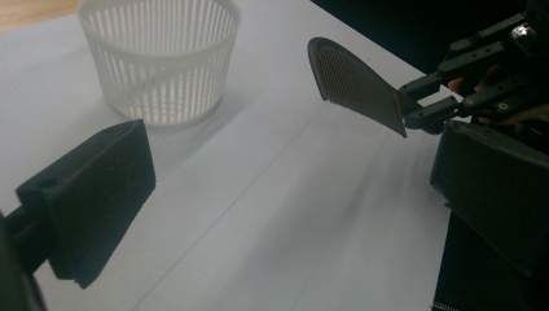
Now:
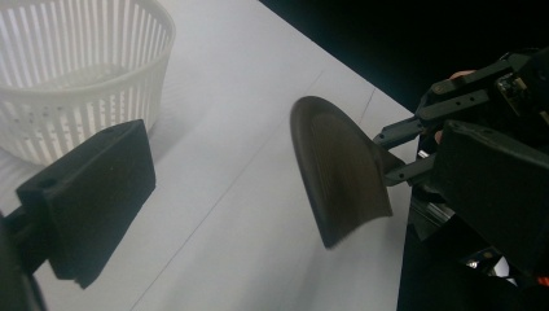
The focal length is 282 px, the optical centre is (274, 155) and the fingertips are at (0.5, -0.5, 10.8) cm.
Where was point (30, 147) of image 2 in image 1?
[131, 111]
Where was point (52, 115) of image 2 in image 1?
[147, 88]
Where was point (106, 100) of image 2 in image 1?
[185, 73]
